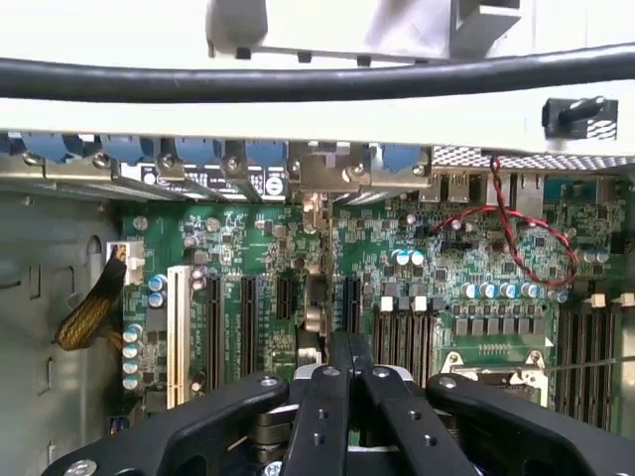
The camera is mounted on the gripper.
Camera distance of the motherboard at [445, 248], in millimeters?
~244 mm
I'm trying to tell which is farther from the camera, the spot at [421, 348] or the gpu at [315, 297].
The spot at [421, 348]
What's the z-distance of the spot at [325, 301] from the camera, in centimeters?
~18.9 cm
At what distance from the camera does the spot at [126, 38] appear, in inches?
~9.5 in
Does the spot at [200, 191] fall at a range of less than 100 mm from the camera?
No
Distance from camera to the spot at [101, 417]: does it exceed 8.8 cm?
Yes
